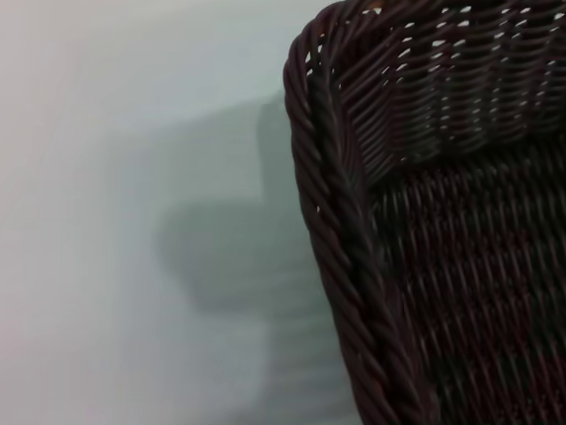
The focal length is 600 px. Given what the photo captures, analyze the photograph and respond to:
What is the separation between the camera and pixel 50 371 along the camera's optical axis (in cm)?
27.3

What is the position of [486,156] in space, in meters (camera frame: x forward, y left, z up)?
(0.313, -0.104, 0.029)

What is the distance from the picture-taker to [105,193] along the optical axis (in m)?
0.306

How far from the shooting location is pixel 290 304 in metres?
0.284

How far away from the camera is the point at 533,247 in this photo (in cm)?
29.6

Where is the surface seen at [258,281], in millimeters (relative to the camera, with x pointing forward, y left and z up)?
(288, 12, -33)

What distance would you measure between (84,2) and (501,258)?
0.271 meters

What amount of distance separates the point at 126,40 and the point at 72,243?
12.3 cm

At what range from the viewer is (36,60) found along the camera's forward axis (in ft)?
1.110

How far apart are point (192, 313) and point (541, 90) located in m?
0.198

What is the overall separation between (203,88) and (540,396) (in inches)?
8.84

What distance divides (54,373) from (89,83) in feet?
0.510

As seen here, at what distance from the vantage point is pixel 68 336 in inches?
10.99

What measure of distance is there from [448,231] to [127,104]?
0.181 meters

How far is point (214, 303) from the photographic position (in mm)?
284

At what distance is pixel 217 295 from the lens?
28.6 centimetres

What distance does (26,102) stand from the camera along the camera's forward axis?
0.328m

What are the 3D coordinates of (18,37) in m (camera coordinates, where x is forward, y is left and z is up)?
(0.345, 0.151, 0.100)
